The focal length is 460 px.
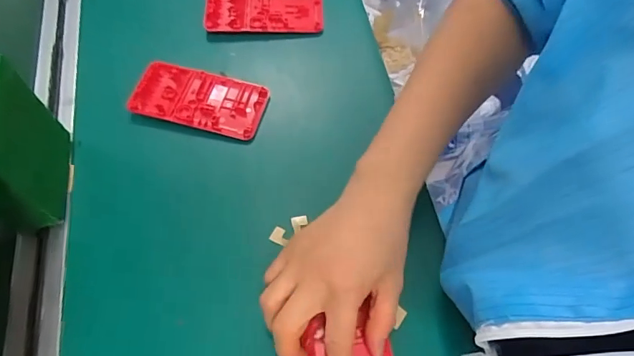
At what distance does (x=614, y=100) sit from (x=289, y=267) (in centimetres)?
20.8

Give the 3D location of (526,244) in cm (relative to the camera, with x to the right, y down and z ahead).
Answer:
(11.4, 3.7, 24.9)

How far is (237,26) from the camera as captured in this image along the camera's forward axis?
18.87 inches

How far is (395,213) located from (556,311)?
0.126 metres

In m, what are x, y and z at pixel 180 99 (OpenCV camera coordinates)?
(-0.130, -0.074, 0.433)

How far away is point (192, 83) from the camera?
439 mm

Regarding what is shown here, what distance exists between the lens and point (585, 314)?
19.1cm

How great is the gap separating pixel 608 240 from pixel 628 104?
6.5cm

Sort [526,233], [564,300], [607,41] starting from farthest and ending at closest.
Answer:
[526,233], [607,41], [564,300]

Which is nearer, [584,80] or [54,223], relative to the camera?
[584,80]

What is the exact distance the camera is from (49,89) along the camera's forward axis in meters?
0.454

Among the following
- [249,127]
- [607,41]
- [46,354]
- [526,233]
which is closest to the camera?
[607,41]

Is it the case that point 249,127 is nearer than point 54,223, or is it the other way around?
point 54,223

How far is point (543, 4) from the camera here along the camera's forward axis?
1.034 feet

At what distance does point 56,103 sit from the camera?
17.26 inches

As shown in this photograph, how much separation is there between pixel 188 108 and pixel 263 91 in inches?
2.82

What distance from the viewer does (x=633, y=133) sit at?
209 millimetres

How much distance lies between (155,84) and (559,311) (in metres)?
0.385

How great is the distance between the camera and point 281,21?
48.4 centimetres

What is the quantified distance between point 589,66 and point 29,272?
0.417m

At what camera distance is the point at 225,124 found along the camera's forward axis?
0.415 m

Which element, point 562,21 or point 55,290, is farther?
point 55,290

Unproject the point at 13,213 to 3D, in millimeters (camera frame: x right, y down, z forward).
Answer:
(-234, 27, 347)
